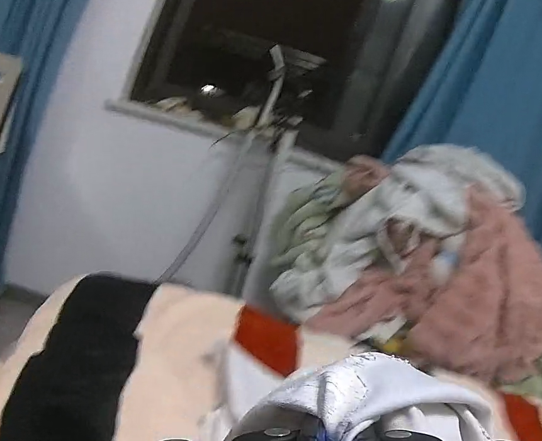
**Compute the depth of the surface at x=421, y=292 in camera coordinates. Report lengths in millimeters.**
about 1164 millimeters

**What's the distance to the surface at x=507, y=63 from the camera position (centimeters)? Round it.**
about 152 centimeters

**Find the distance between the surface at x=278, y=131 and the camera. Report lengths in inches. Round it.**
about 52 inches

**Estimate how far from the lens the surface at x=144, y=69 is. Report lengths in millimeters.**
about 1670 millimeters

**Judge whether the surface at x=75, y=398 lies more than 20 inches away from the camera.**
nope

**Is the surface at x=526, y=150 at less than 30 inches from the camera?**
nope

